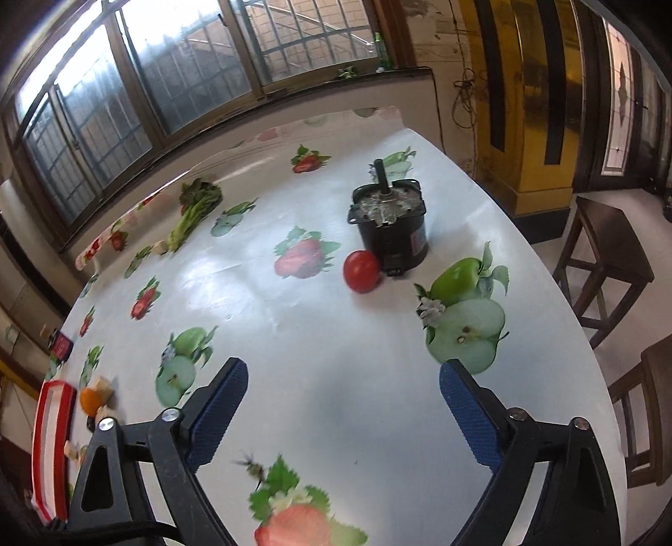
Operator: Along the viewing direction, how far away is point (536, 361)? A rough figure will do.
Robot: 12 cm.
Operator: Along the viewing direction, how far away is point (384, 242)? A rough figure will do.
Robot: 20 cm.
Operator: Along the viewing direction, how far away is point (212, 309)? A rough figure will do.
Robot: 26 cm.
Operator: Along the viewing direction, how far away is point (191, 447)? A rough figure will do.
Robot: 6 cm.
